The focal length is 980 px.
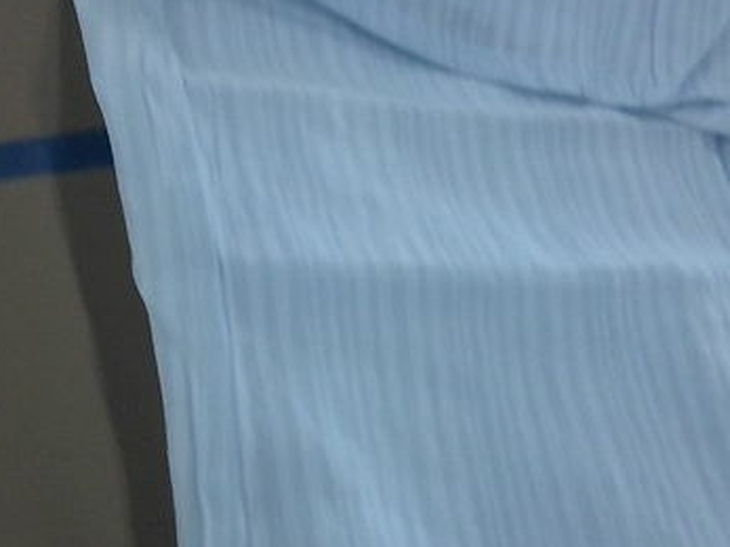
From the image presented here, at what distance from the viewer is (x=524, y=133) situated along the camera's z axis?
0.26 metres

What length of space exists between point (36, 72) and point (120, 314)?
0.06 meters

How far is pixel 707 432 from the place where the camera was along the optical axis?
0.24m

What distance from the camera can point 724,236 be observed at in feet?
0.88

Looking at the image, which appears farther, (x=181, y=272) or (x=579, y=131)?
(x=579, y=131)

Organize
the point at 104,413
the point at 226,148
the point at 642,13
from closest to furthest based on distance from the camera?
the point at 104,413 → the point at 226,148 → the point at 642,13

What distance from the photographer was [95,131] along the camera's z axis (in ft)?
0.74

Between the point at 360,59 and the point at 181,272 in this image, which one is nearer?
the point at 181,272

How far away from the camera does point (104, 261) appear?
215 millimetres

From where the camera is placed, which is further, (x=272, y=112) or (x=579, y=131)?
(x=579, y=131)

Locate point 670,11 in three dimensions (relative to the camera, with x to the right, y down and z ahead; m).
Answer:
(0.083, -0.072, 0.278)

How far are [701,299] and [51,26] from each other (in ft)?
0.57

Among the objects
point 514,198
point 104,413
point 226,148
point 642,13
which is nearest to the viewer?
point 104,413

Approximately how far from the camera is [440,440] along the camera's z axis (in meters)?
0.23

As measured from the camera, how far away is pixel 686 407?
0.808ft

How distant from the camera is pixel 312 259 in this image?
0.739 feet

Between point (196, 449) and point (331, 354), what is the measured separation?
3.7cm

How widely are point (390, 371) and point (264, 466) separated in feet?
0.12

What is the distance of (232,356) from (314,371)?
1.9 centimetres

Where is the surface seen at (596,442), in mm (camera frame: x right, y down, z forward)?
(54, 40, 236)

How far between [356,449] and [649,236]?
0.10 m

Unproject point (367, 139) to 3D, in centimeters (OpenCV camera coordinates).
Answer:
(0.0, -3.3, 24.6)

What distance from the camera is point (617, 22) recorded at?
274 millimetres
